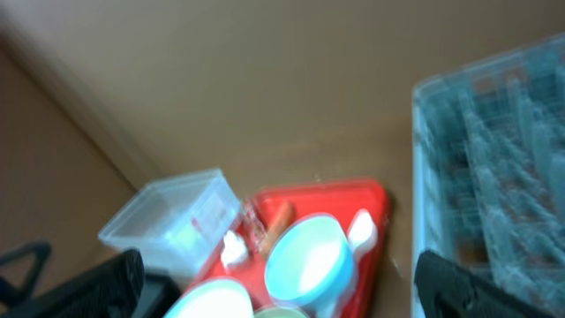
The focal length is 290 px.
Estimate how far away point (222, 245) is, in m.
0.54
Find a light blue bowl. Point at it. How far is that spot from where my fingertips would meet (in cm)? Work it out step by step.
Where the fingertips would meet: pixel (279, 263), depth ≈ 9.5 cm
Light blue bowl: pixel (311, 269), depth ≈ 39.2 cm
Ahead = object depth - fingertip depth = 39.2 - 9.5 = 29.7 cm
Right of the fingertips ≈ 4.3 cm
Down from the fingertips ≈ 11.8 cm
Straight-line distance = sqrt(ahead^2 + right^2 + down^2) = sqrt(29.7^2 + 4.3^2 + 11.8^2) = 32.2 cm
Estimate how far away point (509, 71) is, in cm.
38.5
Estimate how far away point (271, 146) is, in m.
0.81
